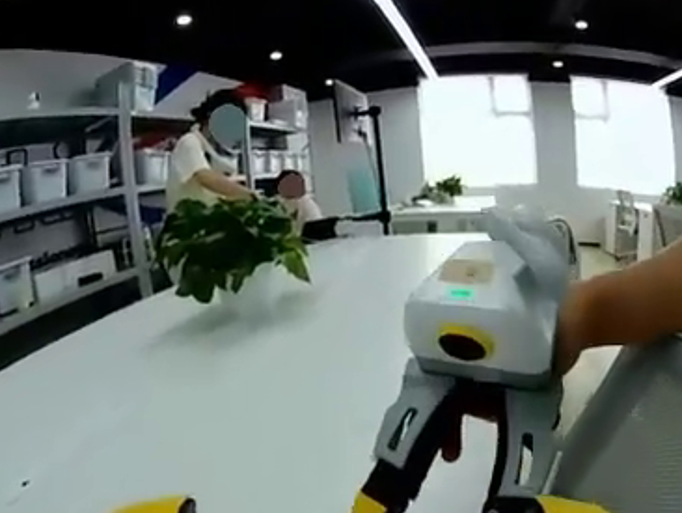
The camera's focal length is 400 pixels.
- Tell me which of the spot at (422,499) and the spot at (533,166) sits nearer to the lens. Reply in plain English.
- Comparing how far the spot at (422,499) and the spot at (533,166) are from the camera, the nearer is the spot at (422,499).
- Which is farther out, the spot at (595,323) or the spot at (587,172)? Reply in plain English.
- Comparing the spot at (587,172) and the spot at (595,323), the more distant object is the spot at (587,172).
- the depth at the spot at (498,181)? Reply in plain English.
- Relative to the camera, the spot at (498,181) sits at a depth of 546 centimeters.
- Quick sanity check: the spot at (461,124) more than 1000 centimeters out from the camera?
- no
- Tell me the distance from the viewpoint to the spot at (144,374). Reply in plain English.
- From where the picture was taken, the spot at (144,374) is about 66 centimeters away.
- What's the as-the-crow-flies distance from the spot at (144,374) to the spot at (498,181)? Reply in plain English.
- The distance separating the spot at (144,374) and the spot at (498,181) is roughly 566 centimeters.
